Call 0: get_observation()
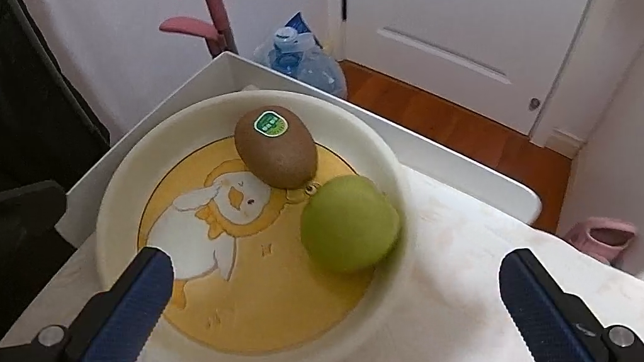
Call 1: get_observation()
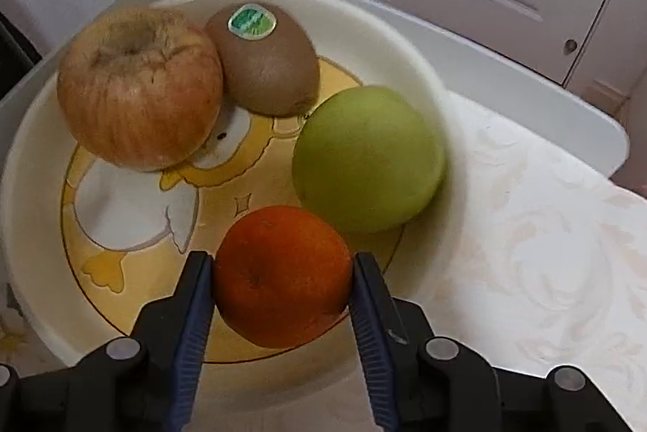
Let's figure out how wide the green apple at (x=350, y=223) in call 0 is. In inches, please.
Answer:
~2.3 in
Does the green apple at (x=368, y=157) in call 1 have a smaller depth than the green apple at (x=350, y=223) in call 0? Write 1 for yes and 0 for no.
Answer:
1
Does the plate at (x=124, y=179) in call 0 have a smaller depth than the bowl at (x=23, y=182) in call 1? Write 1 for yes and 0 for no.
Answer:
0
